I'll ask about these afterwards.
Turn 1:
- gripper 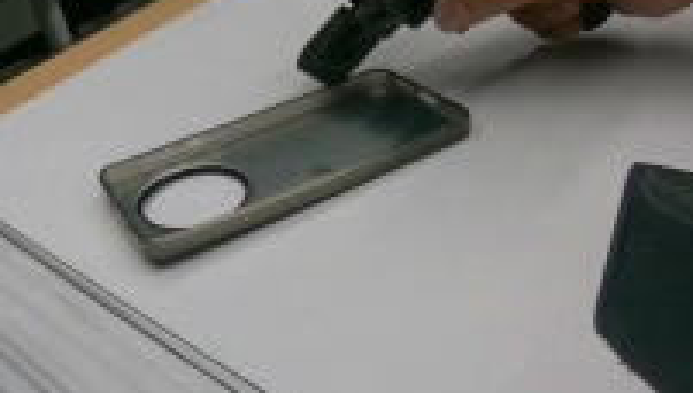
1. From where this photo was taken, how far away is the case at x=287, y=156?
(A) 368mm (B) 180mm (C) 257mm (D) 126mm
(A)
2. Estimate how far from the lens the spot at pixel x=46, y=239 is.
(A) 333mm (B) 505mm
(A)
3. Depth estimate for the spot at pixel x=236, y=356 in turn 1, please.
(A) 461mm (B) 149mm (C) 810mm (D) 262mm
(D)
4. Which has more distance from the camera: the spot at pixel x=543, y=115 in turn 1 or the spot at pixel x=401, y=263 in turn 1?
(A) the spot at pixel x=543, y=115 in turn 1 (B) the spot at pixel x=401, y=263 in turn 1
(A)
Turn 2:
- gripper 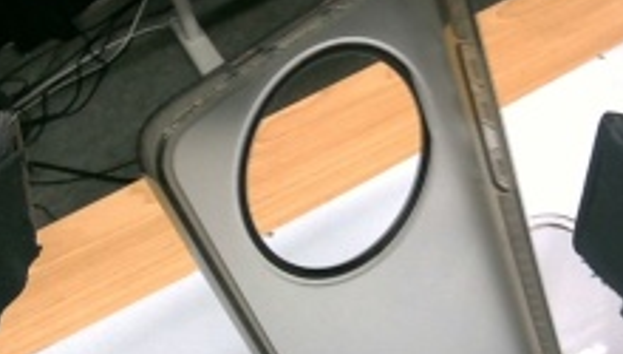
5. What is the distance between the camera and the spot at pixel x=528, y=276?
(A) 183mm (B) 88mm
(A)
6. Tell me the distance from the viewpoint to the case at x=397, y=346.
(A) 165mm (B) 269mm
(A)
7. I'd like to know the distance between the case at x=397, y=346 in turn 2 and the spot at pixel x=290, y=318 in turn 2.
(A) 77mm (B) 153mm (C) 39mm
(C)
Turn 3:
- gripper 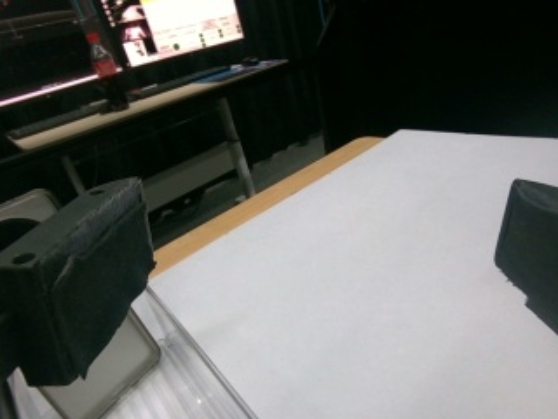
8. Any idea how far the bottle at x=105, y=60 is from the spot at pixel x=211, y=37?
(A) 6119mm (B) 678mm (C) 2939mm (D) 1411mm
(B)
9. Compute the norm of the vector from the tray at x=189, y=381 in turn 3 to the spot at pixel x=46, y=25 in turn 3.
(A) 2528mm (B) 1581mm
(B)
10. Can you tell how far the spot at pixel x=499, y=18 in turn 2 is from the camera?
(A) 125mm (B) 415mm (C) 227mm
(B)
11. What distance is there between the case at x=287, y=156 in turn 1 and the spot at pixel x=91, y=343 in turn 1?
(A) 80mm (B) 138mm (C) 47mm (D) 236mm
(B)
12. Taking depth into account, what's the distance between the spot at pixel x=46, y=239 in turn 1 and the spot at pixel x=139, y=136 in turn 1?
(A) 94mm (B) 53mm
(A)
